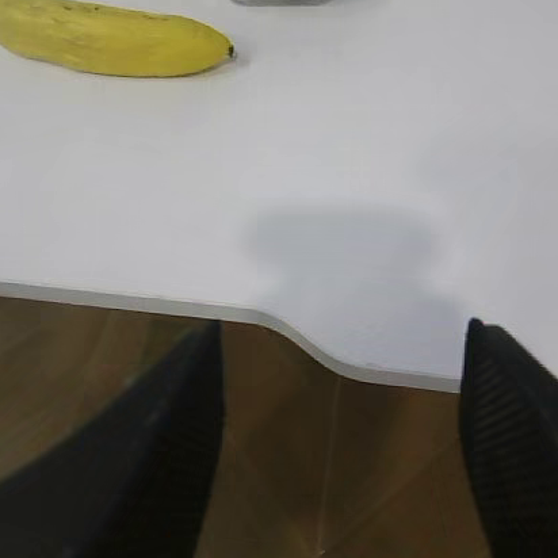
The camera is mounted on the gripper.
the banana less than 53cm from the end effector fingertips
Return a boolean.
True

